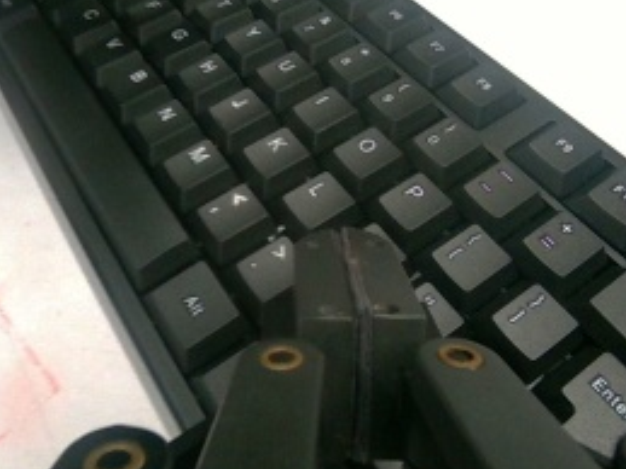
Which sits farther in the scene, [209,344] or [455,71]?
[455,71]

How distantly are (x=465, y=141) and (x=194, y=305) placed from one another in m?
0.079

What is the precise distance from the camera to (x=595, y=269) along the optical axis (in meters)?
0.121

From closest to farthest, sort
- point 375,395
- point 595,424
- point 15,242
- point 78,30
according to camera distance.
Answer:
point 375,395 → point 595,424 → point 15,242 → point 78,30

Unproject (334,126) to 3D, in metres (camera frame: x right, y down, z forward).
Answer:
(0.006, -0.029, 0.142)

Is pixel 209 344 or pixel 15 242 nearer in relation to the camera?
pixel 209 344

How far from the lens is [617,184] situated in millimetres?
129

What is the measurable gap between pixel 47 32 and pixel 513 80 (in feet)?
0.483

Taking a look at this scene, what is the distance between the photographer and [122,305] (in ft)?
0.398

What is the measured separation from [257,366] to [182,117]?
97 millimetres

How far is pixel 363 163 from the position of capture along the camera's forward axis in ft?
0.441

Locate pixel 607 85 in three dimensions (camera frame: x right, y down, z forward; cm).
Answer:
(9.9, -5.0, 18.1)

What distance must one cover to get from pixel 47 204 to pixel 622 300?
153 millimetres

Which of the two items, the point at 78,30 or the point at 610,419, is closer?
the point at 610,419

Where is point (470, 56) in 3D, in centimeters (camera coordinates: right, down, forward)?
(4.6, -5.2, 15.6)

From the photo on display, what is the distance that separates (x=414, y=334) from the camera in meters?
0.075

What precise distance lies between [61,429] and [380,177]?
9.8 centimetres

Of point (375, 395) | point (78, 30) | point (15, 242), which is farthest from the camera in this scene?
point (78, 30)

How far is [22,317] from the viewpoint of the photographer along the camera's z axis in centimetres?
13.5

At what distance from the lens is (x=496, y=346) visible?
0.366 ft

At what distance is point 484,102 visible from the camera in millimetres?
144

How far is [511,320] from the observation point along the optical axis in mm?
111

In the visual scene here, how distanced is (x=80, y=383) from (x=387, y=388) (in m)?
0.085
